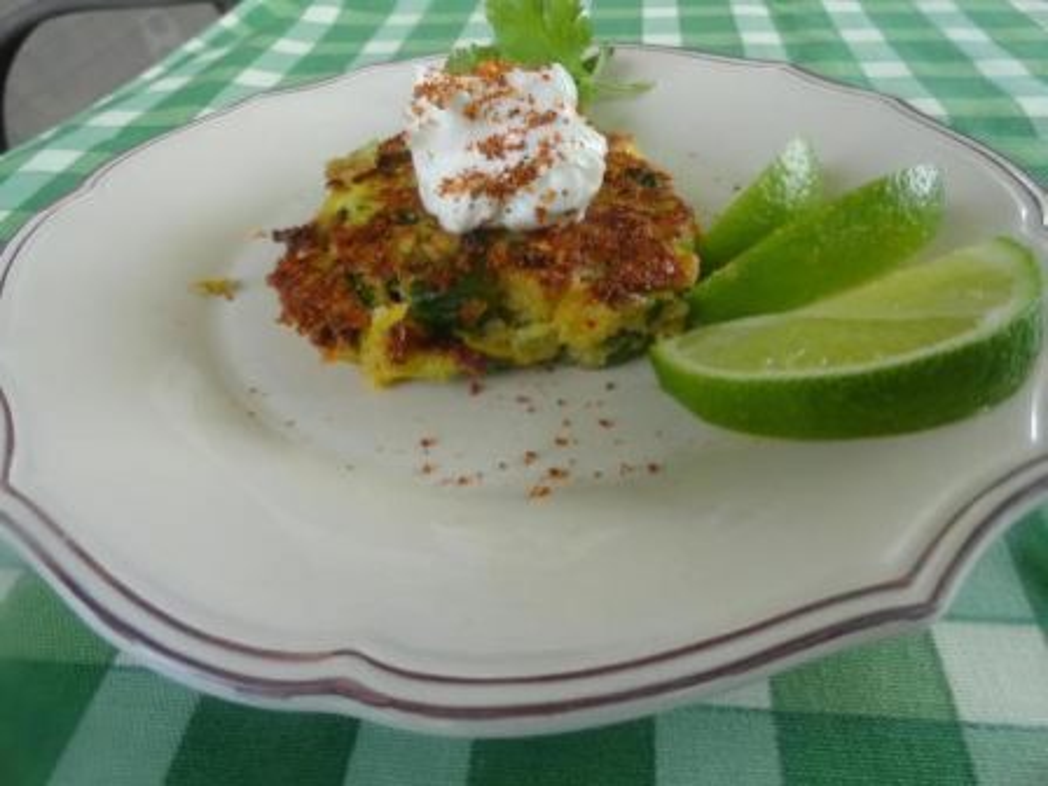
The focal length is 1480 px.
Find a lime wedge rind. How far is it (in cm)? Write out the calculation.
Location: (883, 380)
Endpoints: (677, 398), (1042, 333)
Apparent span = sqrt((1042 - 677)^2 + (398 - 333)^2) = 371 px
Real span: about 5.9 cm
Distance = focal length * real span / apparent span = 1480 * 5.9 / 371 = 23.5 cm
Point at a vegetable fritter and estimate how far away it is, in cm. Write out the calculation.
Location: (485, 272)
Endpoints: (270, 281), (695, 267)
Apparent span = sqrt((695 - 270)^2 + (281 - 267)^2) = 425 px
Real span: about 8.2 cm
Distance = focal length * real span / apparent span = 1480 * 8.2 / 425 = 28.6 cm
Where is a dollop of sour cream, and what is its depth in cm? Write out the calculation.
Location: (501, 148)
Endpoints: (408, 125), (602, 171)
Apparent span = sqrt((602 - 408)^2 + (171 - 125)^2) = 199 px
Real span: about 3.9 cm
Distance = focal length * real span / apparent span = 1480 * 3.9 / 199 = 29.0 cm
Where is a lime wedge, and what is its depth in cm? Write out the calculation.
Location: (826, 249)
Endpoints: (693, 314), (941, 192)
Apparent span = sqrt((941 - 693)^2 + (314 - 192)^2) = 276 px
Real span: about 5.0 cm
Distance = focal length * real span / apparent span = 1480 * 5.0 / 276 = 26.8 cm
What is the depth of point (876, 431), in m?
0.24
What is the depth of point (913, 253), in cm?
27.4
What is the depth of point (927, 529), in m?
0.22
